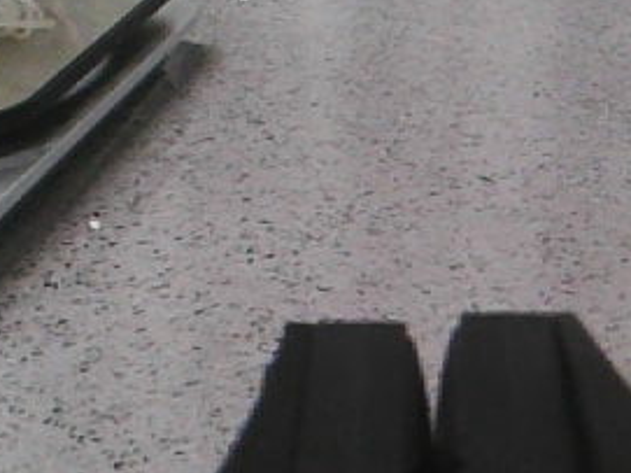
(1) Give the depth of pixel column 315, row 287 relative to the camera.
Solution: 12.4 inches
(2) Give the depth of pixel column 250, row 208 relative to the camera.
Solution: 13.8 inches
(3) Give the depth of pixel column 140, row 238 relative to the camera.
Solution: 13.2 inches
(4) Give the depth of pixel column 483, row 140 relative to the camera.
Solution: 15.3 inches
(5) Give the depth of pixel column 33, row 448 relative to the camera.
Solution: 10.4 inches
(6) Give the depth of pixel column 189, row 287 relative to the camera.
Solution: 12.4 inches
